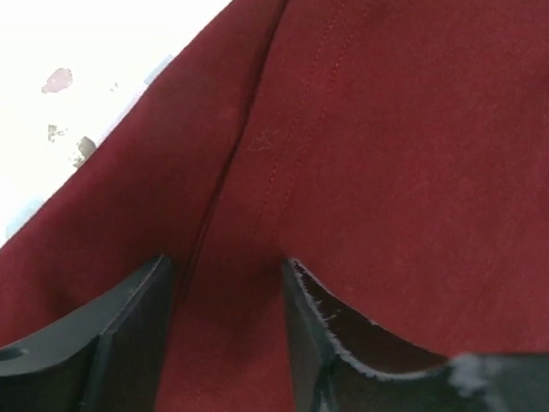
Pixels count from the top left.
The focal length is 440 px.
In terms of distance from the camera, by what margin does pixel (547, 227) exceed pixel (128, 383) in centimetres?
8.3
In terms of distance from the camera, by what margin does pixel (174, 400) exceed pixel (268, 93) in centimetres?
2.6
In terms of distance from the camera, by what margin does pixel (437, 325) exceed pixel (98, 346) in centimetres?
9.8
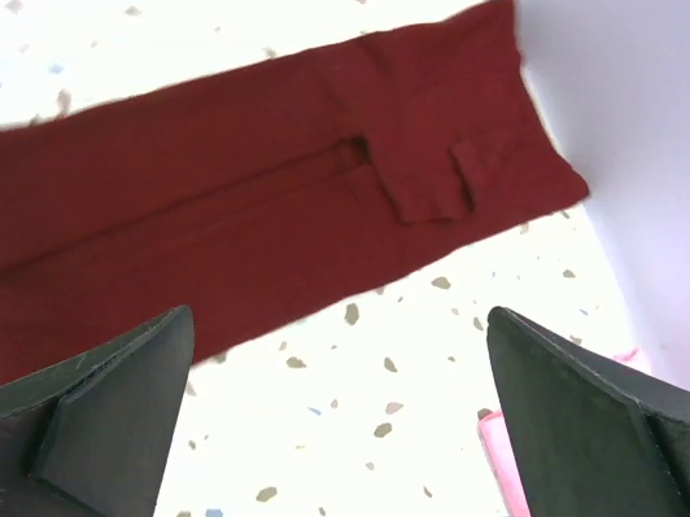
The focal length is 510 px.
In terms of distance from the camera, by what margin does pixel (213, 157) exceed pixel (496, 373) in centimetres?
32.0
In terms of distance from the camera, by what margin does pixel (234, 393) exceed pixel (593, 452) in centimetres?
35.6
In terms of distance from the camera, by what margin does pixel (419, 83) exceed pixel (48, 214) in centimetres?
13.1
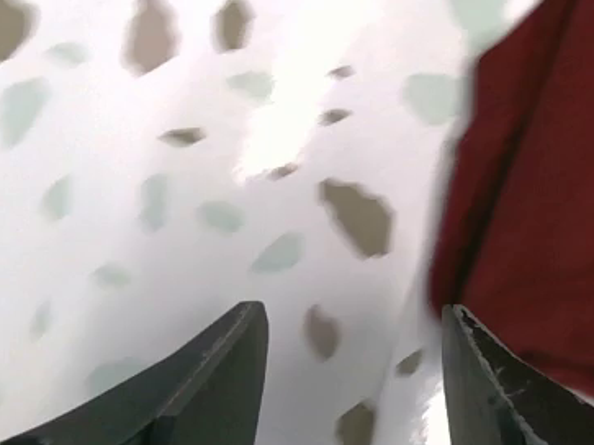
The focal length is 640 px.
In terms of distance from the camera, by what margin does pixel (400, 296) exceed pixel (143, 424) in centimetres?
8.8
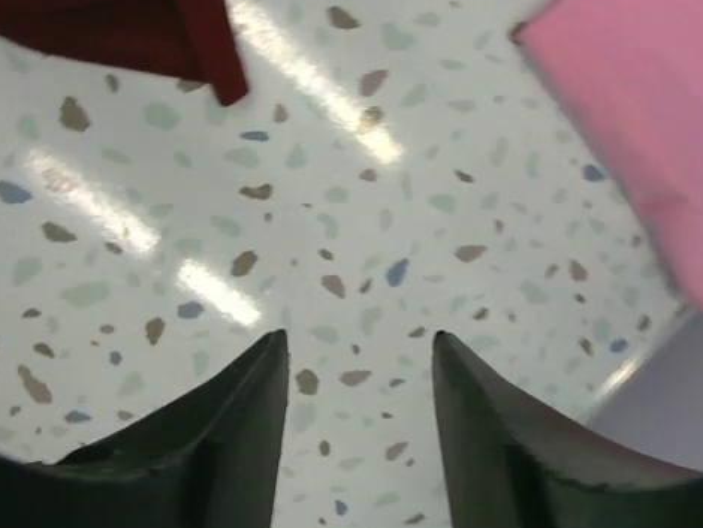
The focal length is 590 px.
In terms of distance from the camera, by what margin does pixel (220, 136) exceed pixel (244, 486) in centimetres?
25.4
